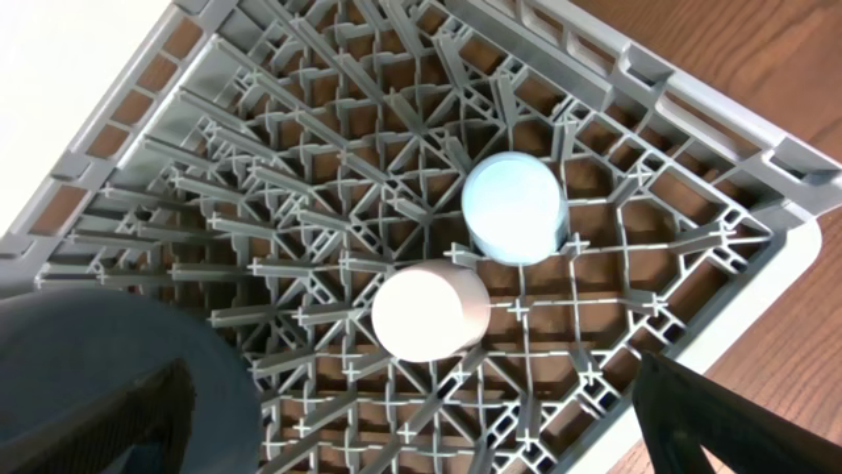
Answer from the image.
- From the wrist camera view, how far is the light blue cup from the fingertips?
- 17.4 centimetres
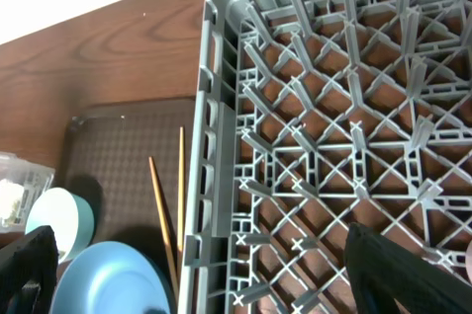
- From the wrist camera view, how far is the grey rack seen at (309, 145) from the fingertips?
- 28.2 centimetres
